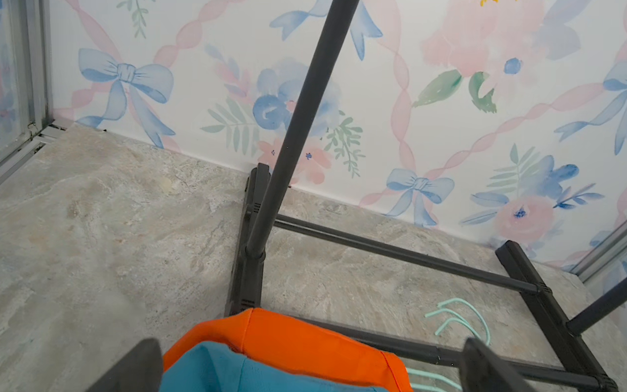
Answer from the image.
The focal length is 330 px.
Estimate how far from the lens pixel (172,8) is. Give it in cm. ~46.2 centimeters
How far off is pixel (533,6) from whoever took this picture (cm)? ~49.1 centimeters
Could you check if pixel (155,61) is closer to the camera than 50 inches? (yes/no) yes
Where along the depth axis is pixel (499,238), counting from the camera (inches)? ~30.8 inches
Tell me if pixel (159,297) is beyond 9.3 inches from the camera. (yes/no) yes
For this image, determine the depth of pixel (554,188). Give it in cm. ~70.5 centimeters
